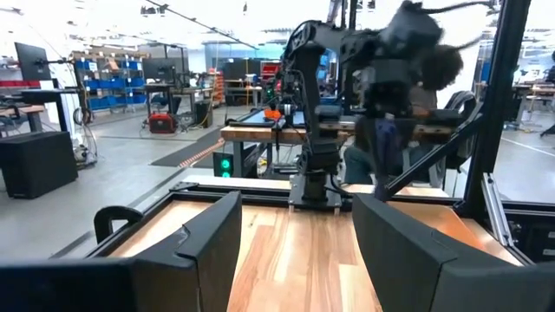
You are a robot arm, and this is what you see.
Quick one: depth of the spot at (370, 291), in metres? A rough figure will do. About 0.42 metres.
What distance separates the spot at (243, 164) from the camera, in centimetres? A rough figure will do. About 198 centimetres.
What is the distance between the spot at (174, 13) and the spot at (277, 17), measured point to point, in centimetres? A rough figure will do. About 189 centimetres.
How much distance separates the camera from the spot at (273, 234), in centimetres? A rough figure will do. About 58 centimetres.
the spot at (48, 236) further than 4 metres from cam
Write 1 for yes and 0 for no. 0
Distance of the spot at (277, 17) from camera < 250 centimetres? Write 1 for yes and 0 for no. 0
